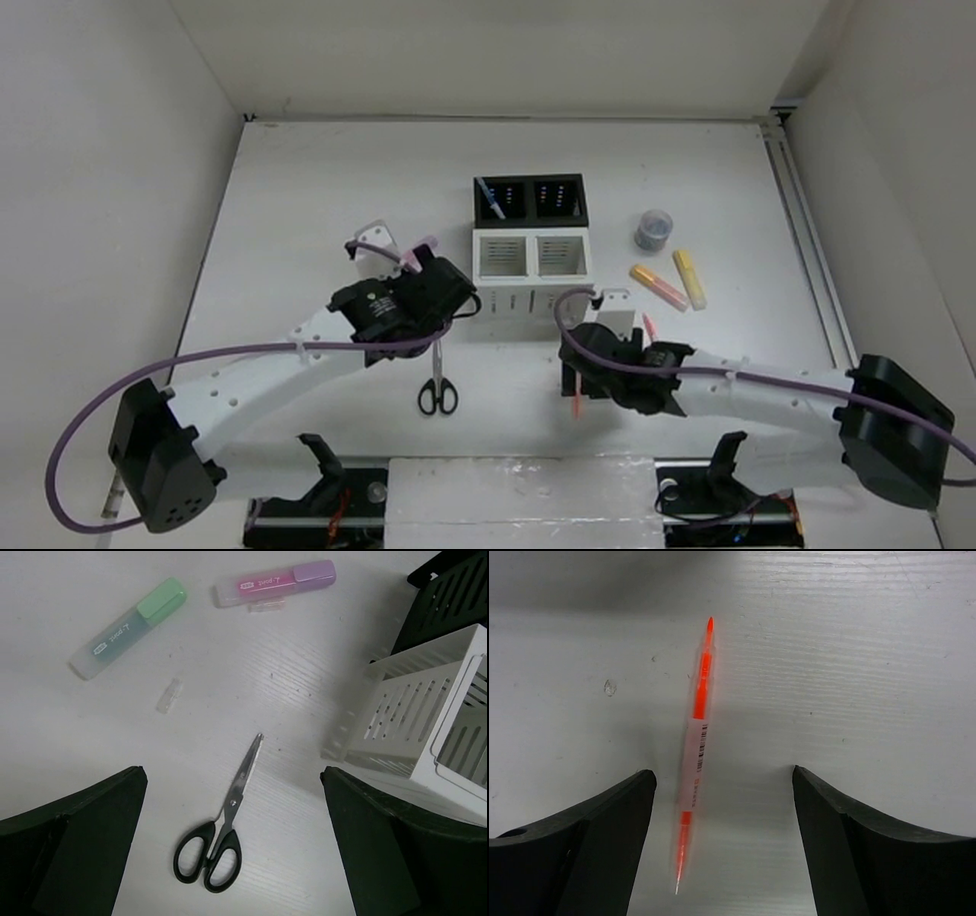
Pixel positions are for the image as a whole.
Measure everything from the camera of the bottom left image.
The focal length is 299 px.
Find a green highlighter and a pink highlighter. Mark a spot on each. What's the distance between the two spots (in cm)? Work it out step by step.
Green highlighter: pixel (130, 627), depth ≈ 25.7 cm
Pink highlighter: pixel (274, 583), depth ≈ 27.5 cm
Difference across the image ≈ 13.5 cm
Depth difference = 27.5 - 25.7 = 1.8 cm
Total distance = √(difference across the image² + depth difference²) = √(13.5² + 1.8²) = 13.6 cm
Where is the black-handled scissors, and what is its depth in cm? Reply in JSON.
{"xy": [217, 836], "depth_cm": 28.6}
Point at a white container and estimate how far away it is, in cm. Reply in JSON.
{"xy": [411, 719], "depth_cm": 20.9}
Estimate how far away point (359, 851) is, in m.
0.10
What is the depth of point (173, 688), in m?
0.28
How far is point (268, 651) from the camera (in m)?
0.29
